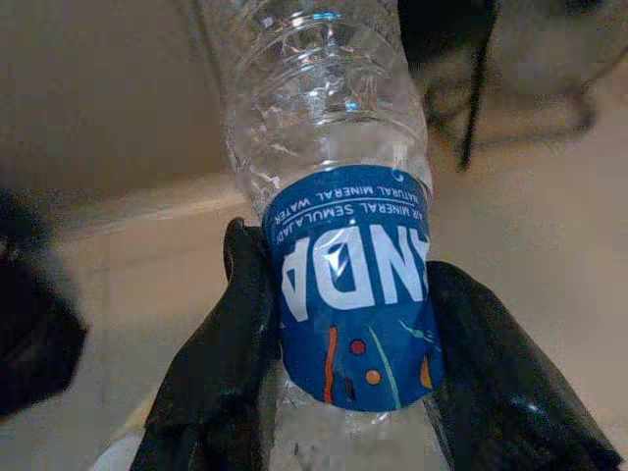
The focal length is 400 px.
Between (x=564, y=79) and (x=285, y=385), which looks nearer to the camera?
(x=285, y=385)

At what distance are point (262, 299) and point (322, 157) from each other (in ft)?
0.107

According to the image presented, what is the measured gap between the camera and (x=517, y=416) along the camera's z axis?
0.192 ft

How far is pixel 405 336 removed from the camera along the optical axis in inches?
2.74

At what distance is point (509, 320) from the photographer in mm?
69

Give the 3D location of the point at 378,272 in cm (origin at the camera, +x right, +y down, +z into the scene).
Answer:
(1.1, 0.7, 7.3)

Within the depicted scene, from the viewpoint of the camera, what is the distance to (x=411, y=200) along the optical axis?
83 mm

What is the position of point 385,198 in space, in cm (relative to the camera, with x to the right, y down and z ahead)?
(1.3, -0.7, 7.8)

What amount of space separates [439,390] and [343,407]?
1.7 cm

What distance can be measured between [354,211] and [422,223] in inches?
0.71

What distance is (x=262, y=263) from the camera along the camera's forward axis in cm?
8.3

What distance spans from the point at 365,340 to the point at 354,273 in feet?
0.039

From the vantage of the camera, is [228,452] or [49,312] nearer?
[228,452]

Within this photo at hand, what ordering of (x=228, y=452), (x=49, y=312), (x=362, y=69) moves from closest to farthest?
1. (x=228, y=452)
2. (x=362, y=69)
3. (x=49, y=312)

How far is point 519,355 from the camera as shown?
6.4cm

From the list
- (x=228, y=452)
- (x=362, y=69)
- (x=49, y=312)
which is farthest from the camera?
(x=49, y=312)

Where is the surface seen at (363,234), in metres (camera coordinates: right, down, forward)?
(0.008, 0.000, 0.074)

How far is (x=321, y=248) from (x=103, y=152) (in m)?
0.871

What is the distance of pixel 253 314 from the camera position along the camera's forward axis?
0.223ft

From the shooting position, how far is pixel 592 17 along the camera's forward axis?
32.31 inches

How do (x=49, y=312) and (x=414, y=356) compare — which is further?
(x=49, y=312)

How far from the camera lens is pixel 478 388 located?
0.063 m

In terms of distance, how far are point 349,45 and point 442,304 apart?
0.069 metres
